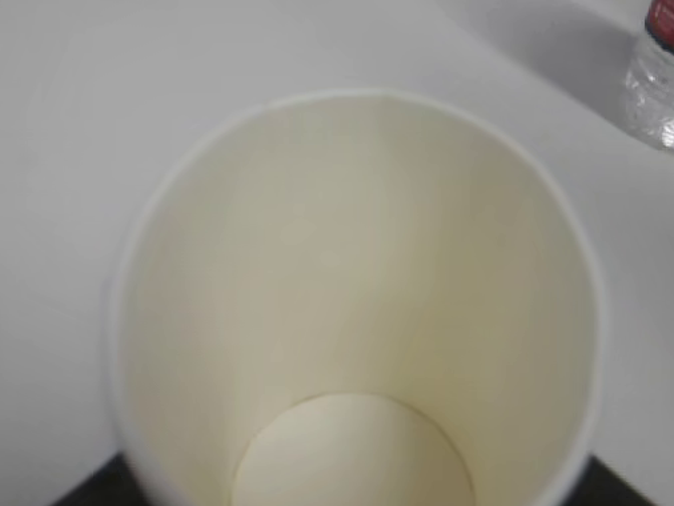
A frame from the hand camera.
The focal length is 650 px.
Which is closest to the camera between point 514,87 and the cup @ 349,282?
cup @ 349,282
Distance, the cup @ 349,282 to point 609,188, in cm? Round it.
13
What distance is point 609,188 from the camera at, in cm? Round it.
22
